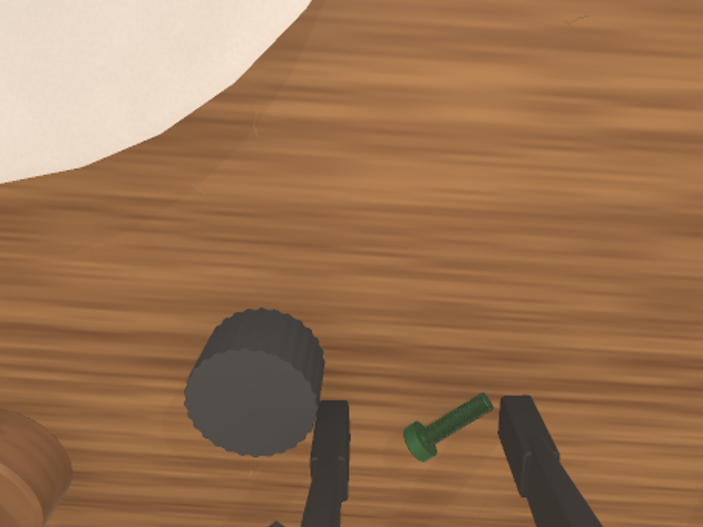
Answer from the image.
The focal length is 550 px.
Would you say the cap at (x=257, y=384) lies more than 20 cm from where the camera is?
A: Yes B: No
Answer:
B
Distance from camera to the bolt at (x=442, y=427): does it exceed 10 cm?
A: Yes B: No
Answer:
A
Depth to the spot at (x=439, y=275), please.
A: 22.9 cm B: 14.3 cm
Answer:
B
Depth ordering question: the spot at (x=323, y=237) in front of the spot at (x=76, y=23) relative to the camera?
A: Yes B: No
Answer:
B
The spot at (x=697, y=169) is how far from the camera?
A: 3.0 cm B: 6.3 cm C: 13.0 cm
Answer:
C
With the spot at (x=129, y=105) as zero, what's the depth of the spot at (x=291, y=470)?
A: 6.3 cm B: 12.4 cm C: 1.7 cm D: 3.2 cm
Answer:
A
i need the depth for the spot at (x=159, y=368)
A: 5.3 cm B: 15.8 cm C: 9.1 cm D: 27.5 cm
Answer:
B
So how far is the bolt at (x=442, y=427) from the cap at (x=257, y=384)?
A: 5.6 cm B: 26.9 cm C: 12.2 cm
Answer:
A
